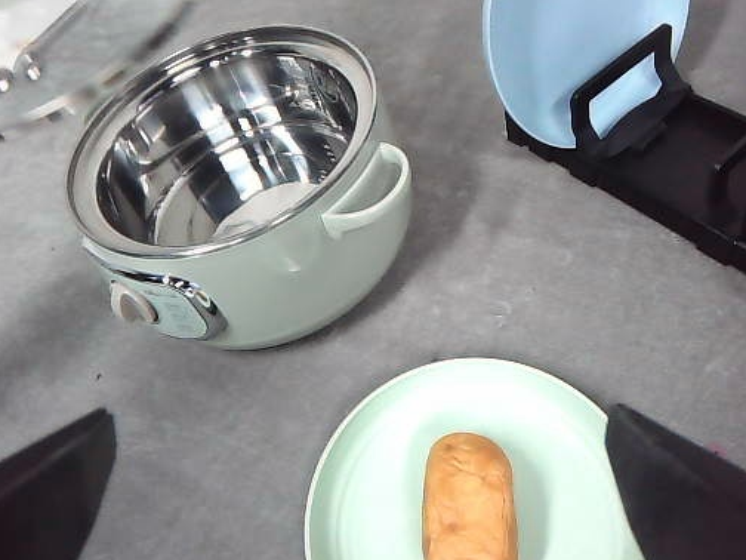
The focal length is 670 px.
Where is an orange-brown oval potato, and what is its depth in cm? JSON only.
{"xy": [471, 532], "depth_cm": 35.2}
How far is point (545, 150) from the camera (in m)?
0.564
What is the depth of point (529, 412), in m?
0.431
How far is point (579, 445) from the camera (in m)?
0.412
